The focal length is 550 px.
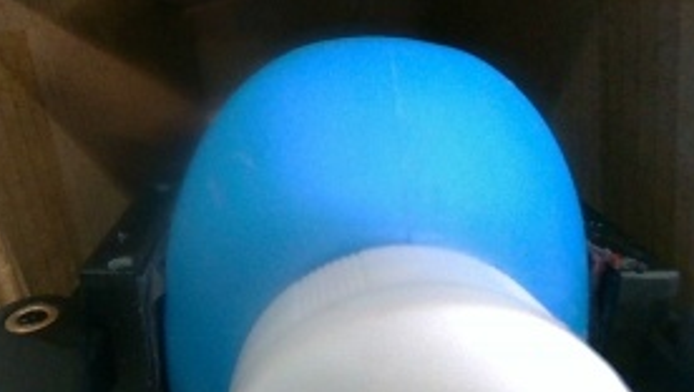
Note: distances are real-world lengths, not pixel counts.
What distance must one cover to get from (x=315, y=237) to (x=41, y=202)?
44mm

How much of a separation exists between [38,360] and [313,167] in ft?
0.126

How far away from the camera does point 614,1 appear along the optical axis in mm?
89

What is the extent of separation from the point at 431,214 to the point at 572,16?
2.27 inches

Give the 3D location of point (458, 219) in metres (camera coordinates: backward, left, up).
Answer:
(-0.071, -0.014, -0.003)

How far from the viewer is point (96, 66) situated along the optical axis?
0.113 metres

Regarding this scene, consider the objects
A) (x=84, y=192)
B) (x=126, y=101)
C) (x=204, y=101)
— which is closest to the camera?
(x=84, y=192)

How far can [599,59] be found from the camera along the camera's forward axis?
97mm

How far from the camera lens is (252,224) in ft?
0.227

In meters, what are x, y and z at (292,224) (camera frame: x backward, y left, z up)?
(-0.068, 0.007, -0.004)

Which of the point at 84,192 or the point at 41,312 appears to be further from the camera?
the point at 84,192

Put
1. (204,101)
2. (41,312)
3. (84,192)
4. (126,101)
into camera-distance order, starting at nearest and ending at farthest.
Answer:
(41,312), (84,192), (126,101), (204,101)

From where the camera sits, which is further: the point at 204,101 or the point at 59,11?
the point at 204,101

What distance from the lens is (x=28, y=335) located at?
2.38 inches

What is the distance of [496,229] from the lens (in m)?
0.073

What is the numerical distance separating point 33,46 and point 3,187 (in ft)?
0.091

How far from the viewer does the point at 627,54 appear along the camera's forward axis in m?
0.089

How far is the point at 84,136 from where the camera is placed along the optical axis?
10.3cm

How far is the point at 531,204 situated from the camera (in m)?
0.076

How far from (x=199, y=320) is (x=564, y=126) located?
0.067m

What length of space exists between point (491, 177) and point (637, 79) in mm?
33

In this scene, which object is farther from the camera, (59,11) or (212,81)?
(212,81)

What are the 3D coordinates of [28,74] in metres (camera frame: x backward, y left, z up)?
(-0.085, 0.052, 0.020)
